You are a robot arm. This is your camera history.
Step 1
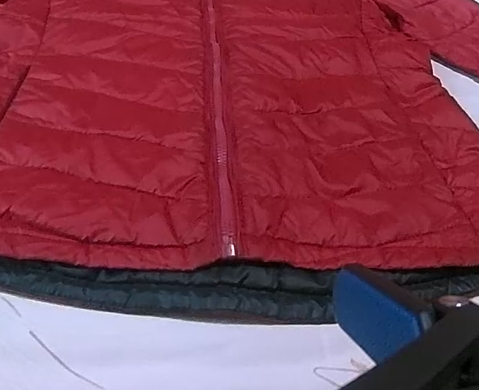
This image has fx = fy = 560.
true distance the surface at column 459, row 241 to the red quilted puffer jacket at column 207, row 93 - 0.212 m
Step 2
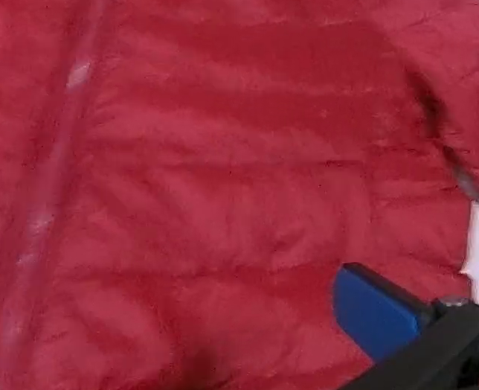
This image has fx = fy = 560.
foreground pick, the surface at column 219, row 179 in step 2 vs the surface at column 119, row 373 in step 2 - The surface at column 119, row 373 in step 2
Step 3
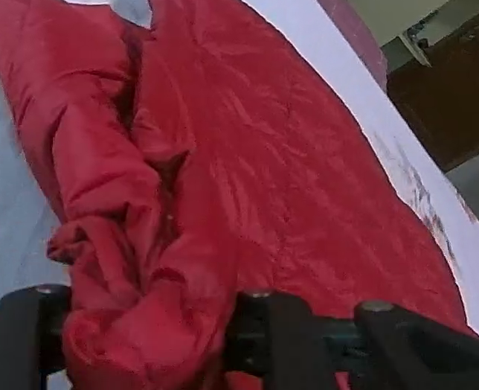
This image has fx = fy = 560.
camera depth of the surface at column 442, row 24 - 2.707 m
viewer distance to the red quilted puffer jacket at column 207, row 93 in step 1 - 0.418 m
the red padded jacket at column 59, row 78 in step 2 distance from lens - 0.240 m
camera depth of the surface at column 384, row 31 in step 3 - 2.481 m
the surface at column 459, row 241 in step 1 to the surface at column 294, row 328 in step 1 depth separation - 0.049 m
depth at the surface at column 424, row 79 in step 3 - 2.935 m
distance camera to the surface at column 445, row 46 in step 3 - 2.799 m
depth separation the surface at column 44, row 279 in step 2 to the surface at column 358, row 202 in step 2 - 0.080 m
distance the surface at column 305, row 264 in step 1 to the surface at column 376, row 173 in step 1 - 0.104 m
